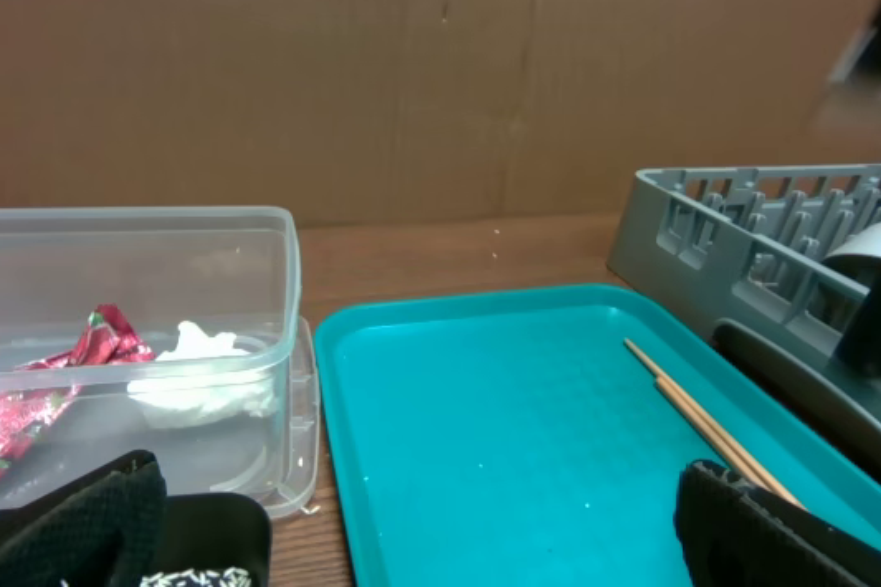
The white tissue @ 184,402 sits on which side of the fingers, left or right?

left

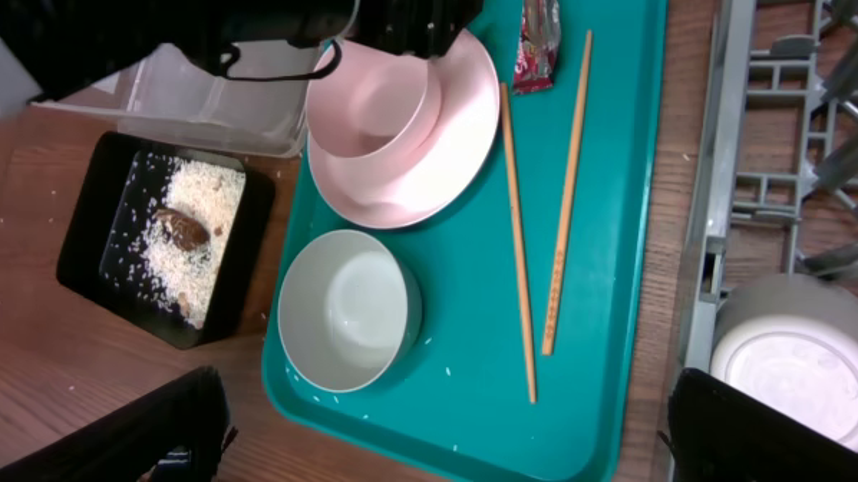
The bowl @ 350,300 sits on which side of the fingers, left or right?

left

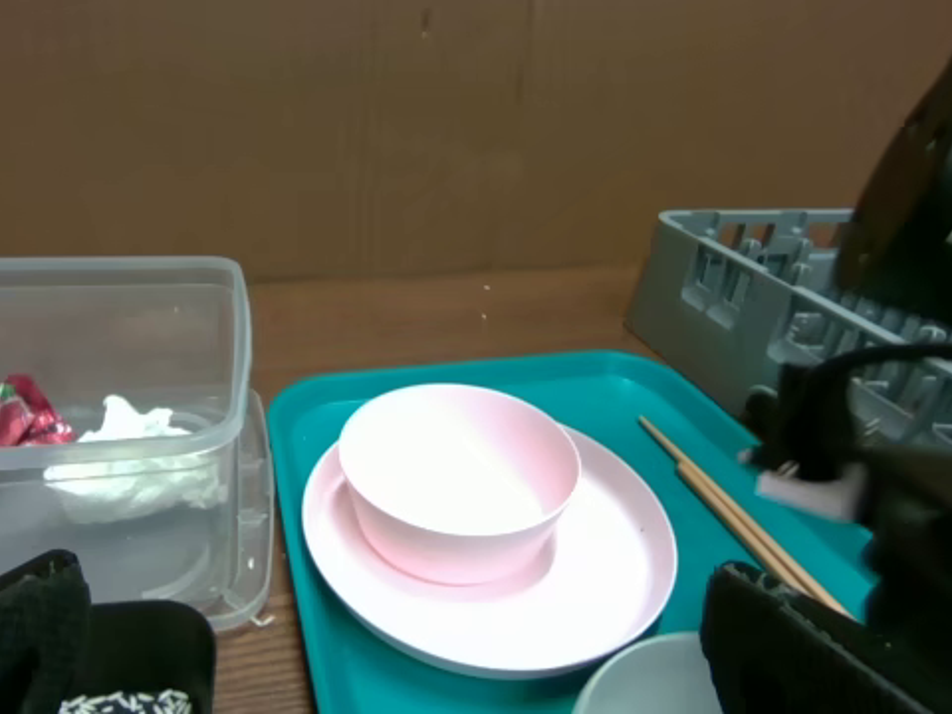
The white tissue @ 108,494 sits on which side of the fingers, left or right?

left

